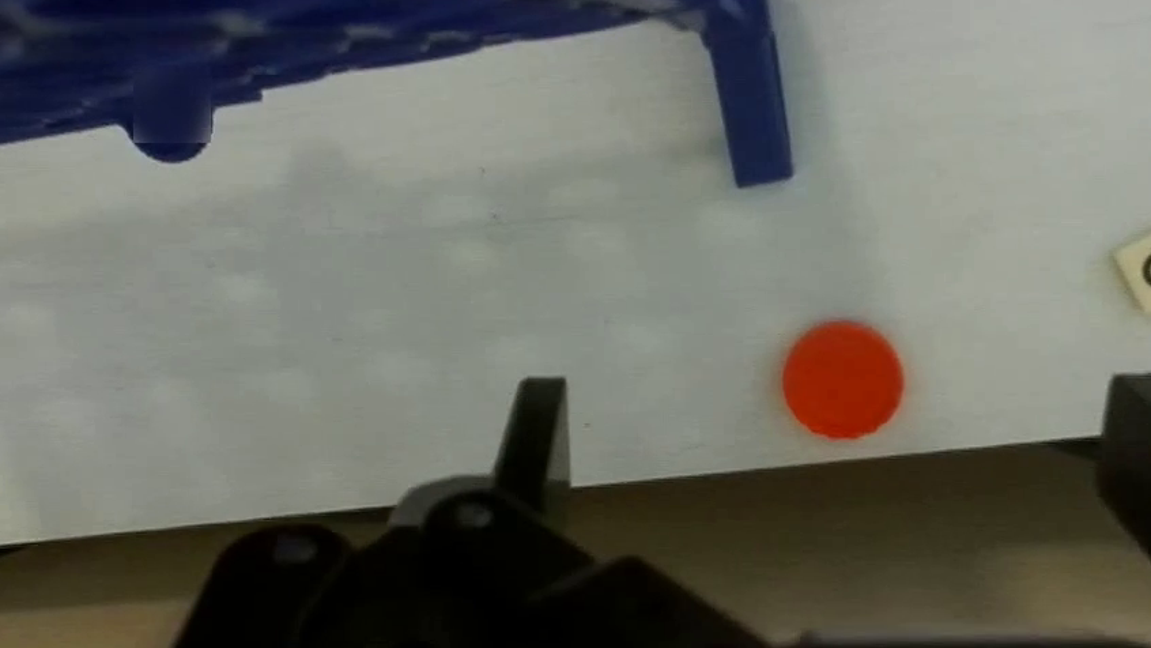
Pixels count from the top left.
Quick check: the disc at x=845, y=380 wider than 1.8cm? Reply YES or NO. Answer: YES
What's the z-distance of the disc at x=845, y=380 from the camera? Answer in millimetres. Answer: 267
